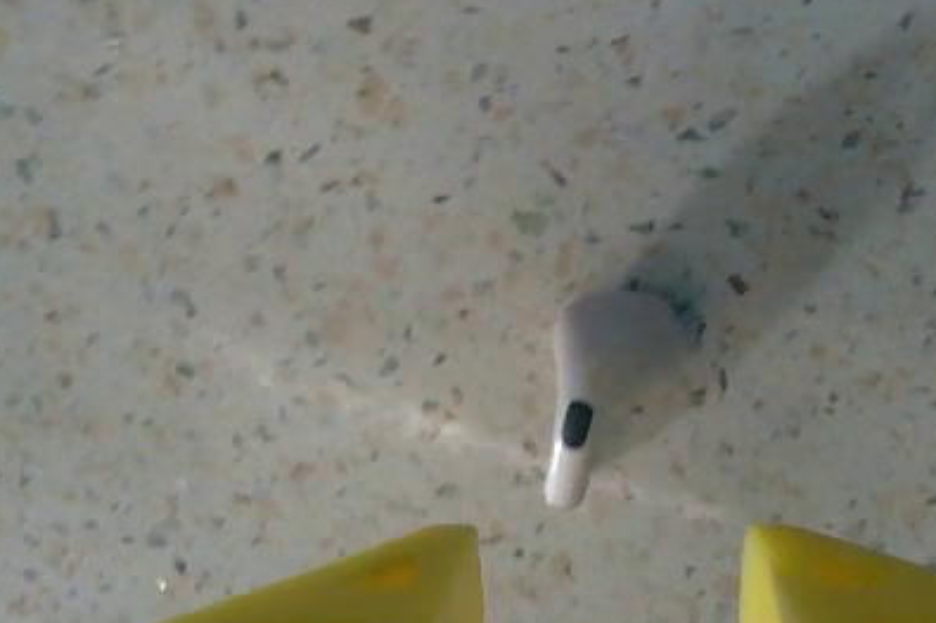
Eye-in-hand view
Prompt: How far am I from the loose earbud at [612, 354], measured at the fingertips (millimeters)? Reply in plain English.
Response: Distance from the fingertips to the loose earbud at [612, 354]: 27 mm.

